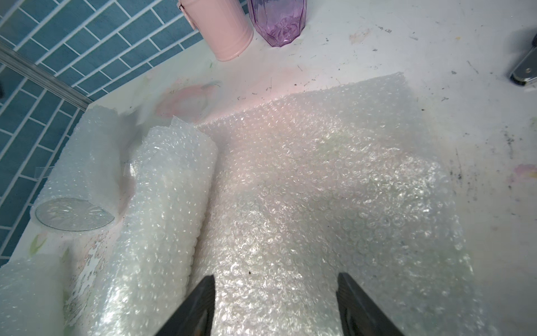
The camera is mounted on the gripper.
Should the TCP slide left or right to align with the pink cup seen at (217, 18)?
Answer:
Left
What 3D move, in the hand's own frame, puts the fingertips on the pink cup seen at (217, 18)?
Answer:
9.5 cm left, 16.6 cm up, 33.6 cm forward
